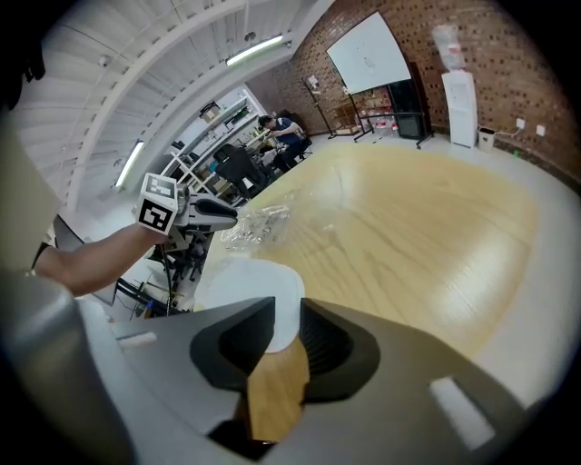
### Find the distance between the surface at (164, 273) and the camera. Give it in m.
2.451 meters

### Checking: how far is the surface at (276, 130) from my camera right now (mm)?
1962 millimeters

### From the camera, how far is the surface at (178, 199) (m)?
0.213 meters

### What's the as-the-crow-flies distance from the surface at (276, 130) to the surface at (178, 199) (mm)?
2361 millimeters

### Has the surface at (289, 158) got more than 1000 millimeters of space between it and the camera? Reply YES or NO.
YES

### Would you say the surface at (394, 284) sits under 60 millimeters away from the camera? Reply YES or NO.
NO

